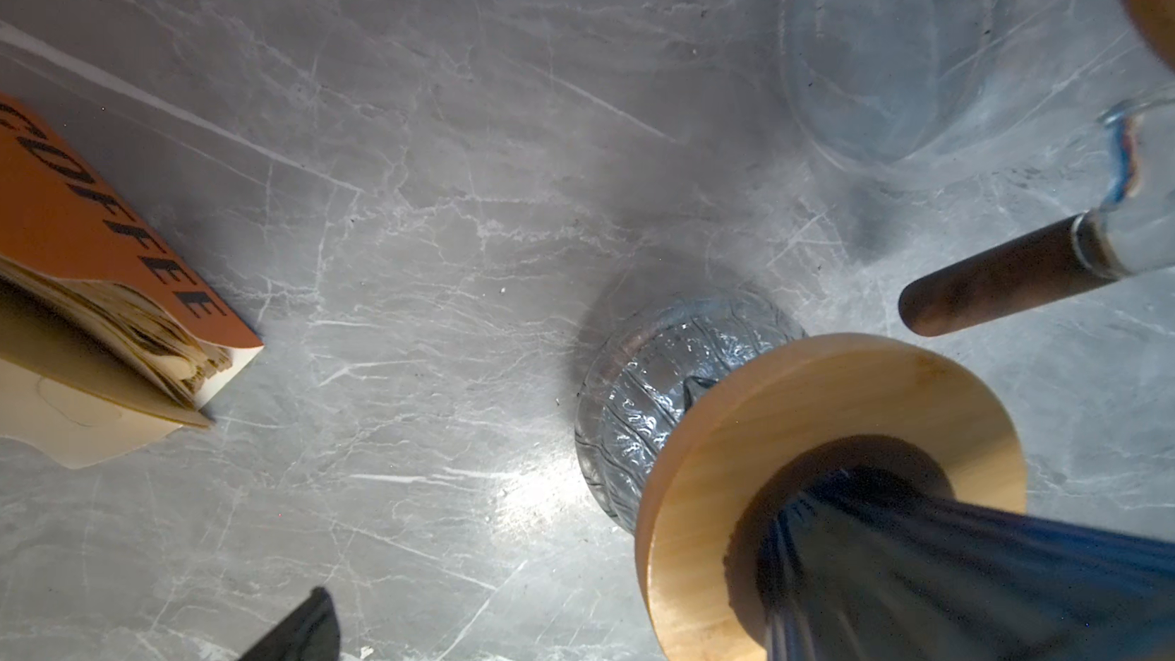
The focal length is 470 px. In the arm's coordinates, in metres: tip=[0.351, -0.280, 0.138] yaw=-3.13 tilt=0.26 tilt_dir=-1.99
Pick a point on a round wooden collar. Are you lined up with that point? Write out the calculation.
Round wooden collar: pixel (844, 400)
Going straight down, the gripper lands at: (535, 402)
Gap right in the image ≈ 0.065 m
Gap up in the image ≈ 0.036 m
Image right, in the arm's axes = (cos(yaw), sin(yaw)) = (cos(-3.13), sin(-3.13)) = (-1.000, -0.012)
Image up, in the arm's axes = (-sin(yaw), cos(yaw)) = (0.012, -1.000)
Move = gap right × image right + gap up × image up = 0.065 × (-1.000, -0.012) + 0.036 × (0.012, -1.000) = (-0.065, -0.037) m
Target = tip + move = (0.351, -0.280) + (-0.065, -0.037) = (0.286, -0.317) m
Length of the move = √((-0.065)² + (-0.037)²) = 0.075 m
Lined up (within 0.02 m)? 0.075 ≥ 0.02, so no
